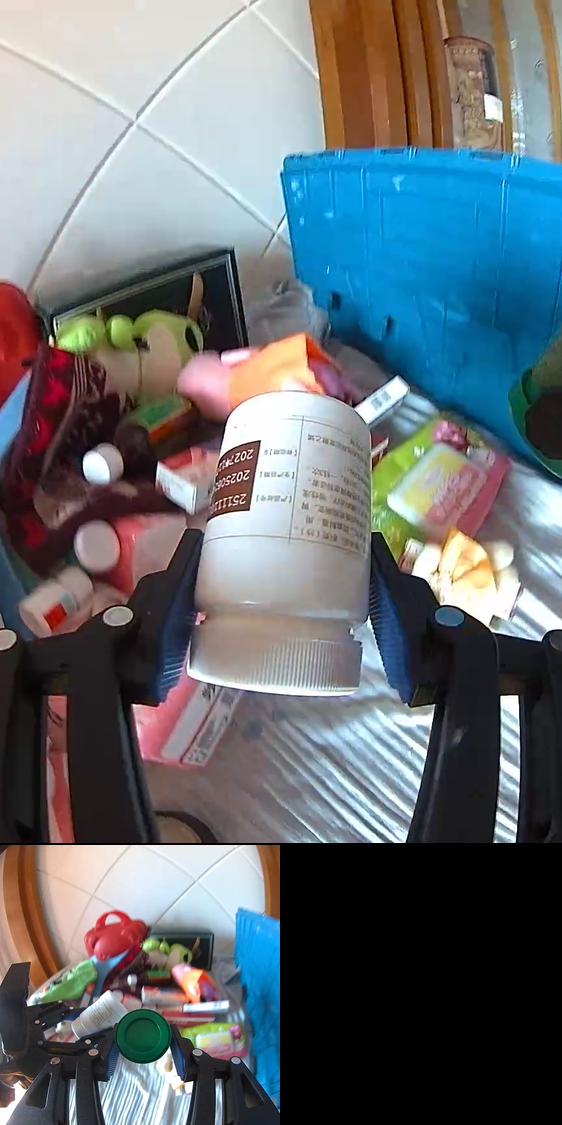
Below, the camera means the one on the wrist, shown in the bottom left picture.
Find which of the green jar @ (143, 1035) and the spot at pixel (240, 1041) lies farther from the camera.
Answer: the spot at pixel (240, 1041)
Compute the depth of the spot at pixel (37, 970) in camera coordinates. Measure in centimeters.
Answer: about 80.8 cm
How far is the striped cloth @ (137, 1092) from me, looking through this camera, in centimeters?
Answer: about 20.5 cm
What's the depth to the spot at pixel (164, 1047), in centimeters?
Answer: about 9.0 cm
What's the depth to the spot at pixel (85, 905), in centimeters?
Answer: about 65.6 cm
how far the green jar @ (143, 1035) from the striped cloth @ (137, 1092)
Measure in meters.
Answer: about 0.210 m
